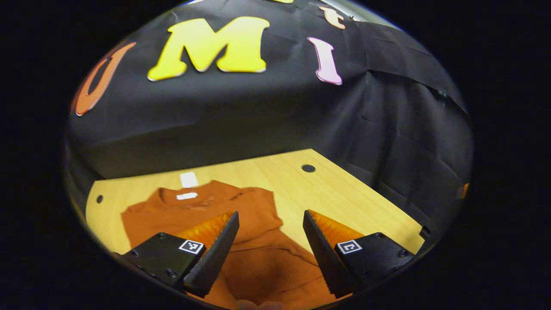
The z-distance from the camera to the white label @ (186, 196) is 30 cm.
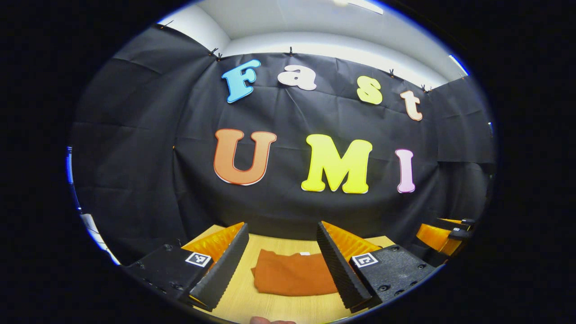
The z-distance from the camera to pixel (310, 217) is 64 cm.
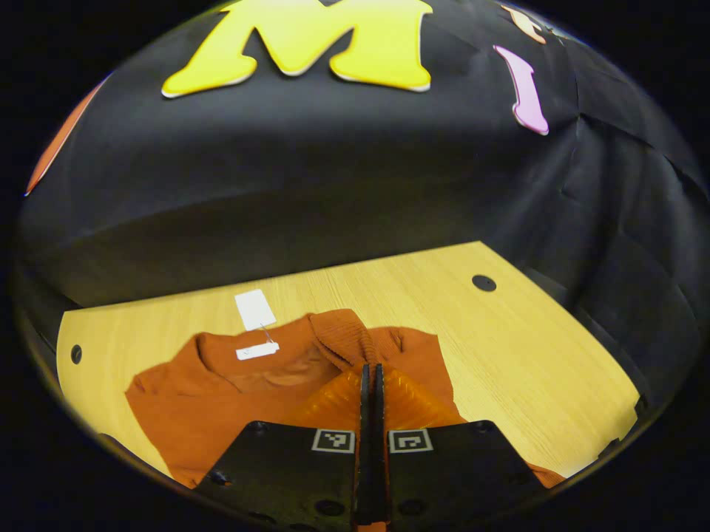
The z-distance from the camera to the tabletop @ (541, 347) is 26 cm.
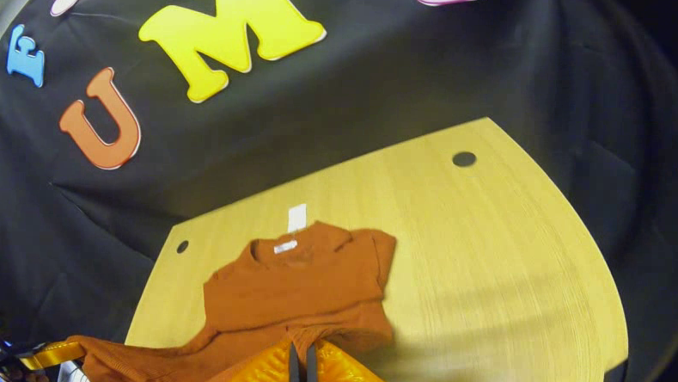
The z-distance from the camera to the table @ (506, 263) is 38 cm.
